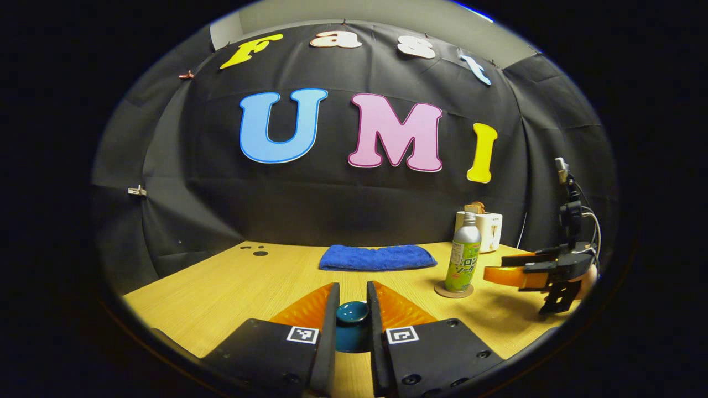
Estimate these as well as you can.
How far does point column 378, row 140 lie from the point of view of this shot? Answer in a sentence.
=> It's roughly 58.7cm from the lens.
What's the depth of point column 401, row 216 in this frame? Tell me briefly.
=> About 66.7cm.
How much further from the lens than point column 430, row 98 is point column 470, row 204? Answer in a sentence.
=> Point column 470, row 204 is 8.8cm farther back.
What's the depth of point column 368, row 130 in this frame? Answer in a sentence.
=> The camera is 57.3cm from point column 368, row 130.
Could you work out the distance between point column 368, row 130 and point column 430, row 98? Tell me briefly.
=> Looks like 34.6cm.
